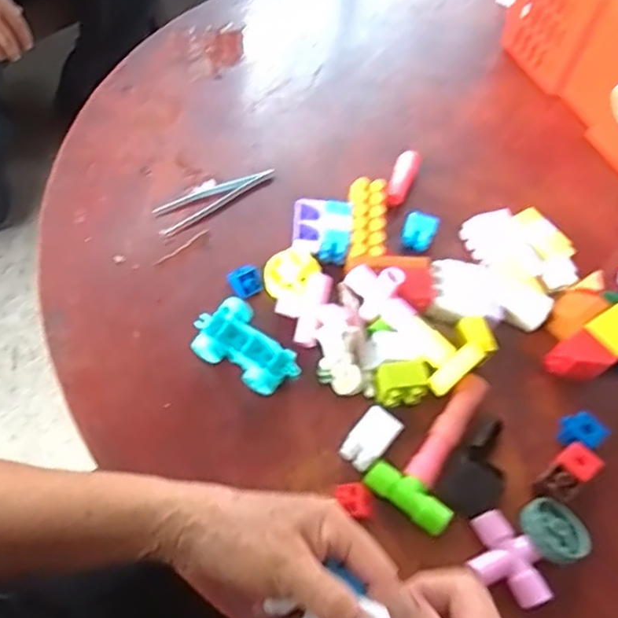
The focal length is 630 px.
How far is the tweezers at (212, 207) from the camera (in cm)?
58.1
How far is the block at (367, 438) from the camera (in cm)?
44.3
